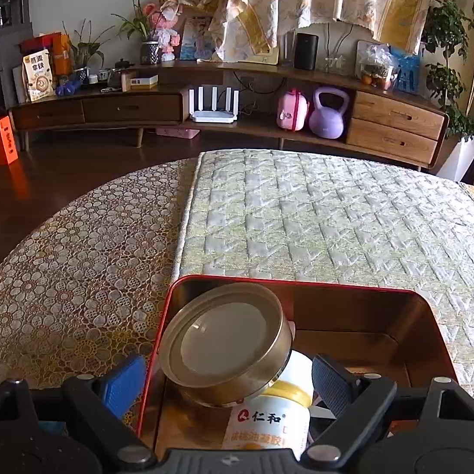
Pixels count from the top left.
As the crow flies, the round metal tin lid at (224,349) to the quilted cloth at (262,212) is 0.242 metres.
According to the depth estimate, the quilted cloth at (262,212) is 0.372 metres from the camera.
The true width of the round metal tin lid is 0.069 metres.
